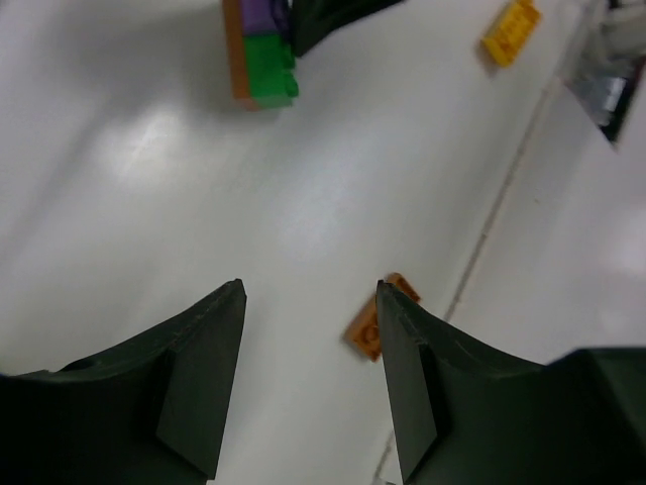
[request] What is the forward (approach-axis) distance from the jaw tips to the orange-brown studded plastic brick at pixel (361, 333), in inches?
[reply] 2.2 inches
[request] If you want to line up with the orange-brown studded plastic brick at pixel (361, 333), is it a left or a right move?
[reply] right
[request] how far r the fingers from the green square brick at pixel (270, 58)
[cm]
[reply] 13.4 centimeters
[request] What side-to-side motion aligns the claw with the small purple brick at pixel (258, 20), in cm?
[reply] 2.8 centimeters left
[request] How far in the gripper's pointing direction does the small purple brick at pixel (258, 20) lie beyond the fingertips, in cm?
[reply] 13.9 centimeters
